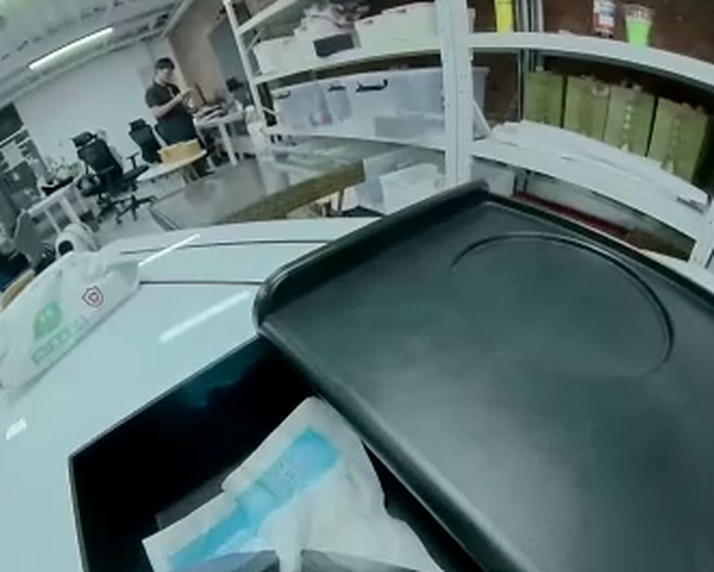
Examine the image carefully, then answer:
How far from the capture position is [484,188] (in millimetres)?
179

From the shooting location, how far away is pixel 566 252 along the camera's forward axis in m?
0.139

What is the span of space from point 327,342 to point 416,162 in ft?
6.851

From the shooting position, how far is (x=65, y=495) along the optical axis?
118 millimetres

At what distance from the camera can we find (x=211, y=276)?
0.308 meters

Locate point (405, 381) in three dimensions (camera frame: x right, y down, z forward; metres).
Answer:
(0.014, 0.026, 0.087)

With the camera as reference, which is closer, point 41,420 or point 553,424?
point 553,424

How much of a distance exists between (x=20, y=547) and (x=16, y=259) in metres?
3.120

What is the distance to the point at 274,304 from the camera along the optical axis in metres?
0.113

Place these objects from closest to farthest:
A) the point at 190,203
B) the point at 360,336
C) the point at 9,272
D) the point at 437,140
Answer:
the point at 360,336 → the point at 190,203 → the point at 437,140 → the point at 9,272

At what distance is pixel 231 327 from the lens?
23.4 centimetres

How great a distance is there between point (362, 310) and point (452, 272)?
40 mm

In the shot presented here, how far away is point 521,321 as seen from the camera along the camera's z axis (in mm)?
105

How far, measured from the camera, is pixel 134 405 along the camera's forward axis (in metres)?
0.176

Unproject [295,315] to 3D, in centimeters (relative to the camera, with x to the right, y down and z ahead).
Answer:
(-2.1, 1.0, 11.2)

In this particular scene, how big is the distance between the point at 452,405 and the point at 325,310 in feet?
0.173

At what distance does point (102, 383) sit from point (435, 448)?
0.252 metres

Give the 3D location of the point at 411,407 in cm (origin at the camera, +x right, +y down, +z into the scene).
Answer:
(1.5, 3.1, 8.1)

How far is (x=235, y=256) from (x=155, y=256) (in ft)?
0.444

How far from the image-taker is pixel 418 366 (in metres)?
0.092

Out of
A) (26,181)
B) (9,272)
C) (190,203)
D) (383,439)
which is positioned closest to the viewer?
(383,439)

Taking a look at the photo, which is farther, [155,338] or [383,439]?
[155,338]
